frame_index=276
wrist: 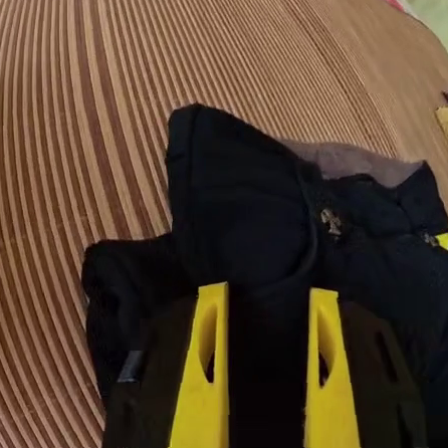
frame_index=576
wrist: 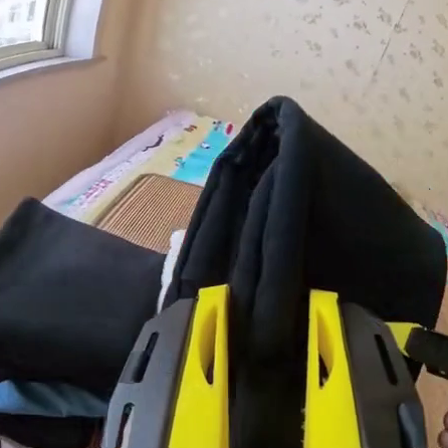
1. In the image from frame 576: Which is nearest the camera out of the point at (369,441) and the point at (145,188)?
Closer: the point at (369,441)
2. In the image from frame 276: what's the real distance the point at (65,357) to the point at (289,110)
Just about 29.8 cm.
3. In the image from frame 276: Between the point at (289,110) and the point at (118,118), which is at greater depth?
Looks like the point at (289,110).
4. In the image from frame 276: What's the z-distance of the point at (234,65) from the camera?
28.8 cm from the camera.
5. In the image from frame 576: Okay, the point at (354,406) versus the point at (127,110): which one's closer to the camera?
Should be the point at (354,406).
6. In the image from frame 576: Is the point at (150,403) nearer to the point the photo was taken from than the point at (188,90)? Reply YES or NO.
YES
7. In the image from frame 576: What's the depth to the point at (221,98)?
Looks like 141.4 cm.
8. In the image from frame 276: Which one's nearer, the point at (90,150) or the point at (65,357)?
The closer one is the point at (65,357).
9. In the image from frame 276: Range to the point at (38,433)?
Close to 12.0 cm.
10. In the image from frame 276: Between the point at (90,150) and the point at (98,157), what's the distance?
About 0.8 cm, straight-line.
